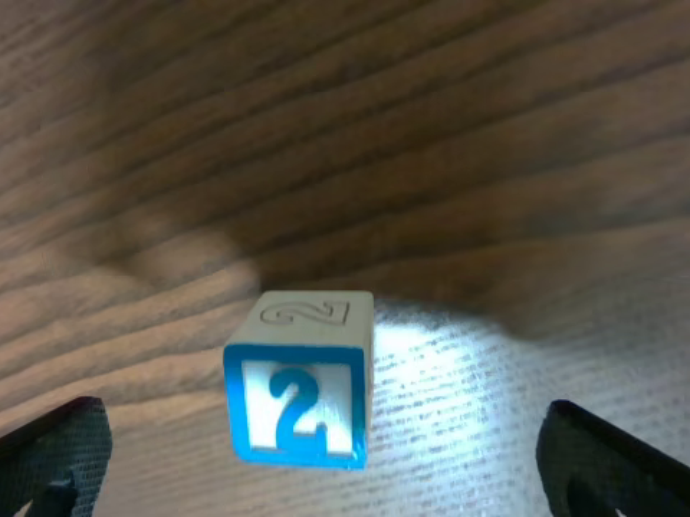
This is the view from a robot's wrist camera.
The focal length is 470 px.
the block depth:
9 cm
